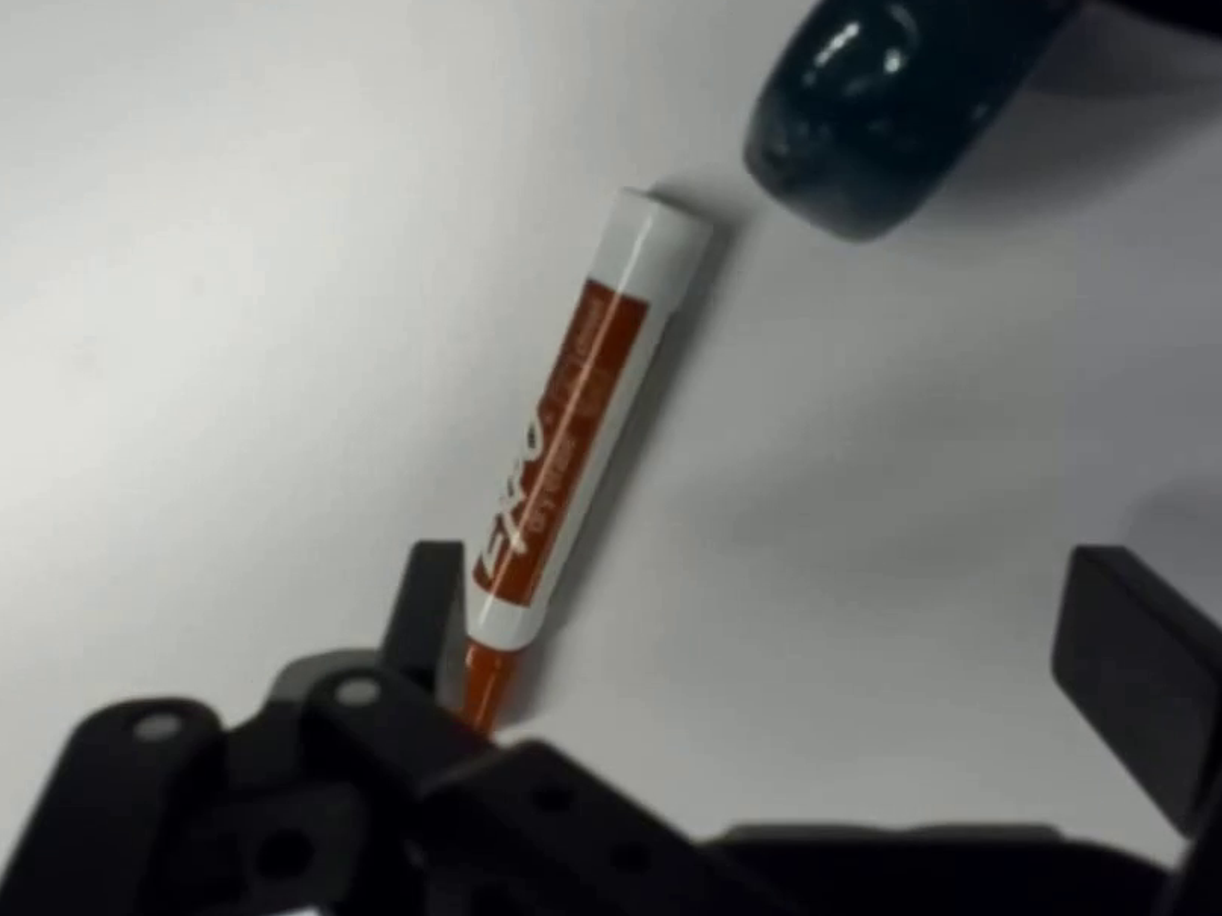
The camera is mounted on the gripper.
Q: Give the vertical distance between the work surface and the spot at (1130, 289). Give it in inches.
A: 0.0
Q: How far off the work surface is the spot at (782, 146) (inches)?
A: 2.6
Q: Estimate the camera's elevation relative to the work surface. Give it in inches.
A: 8.5
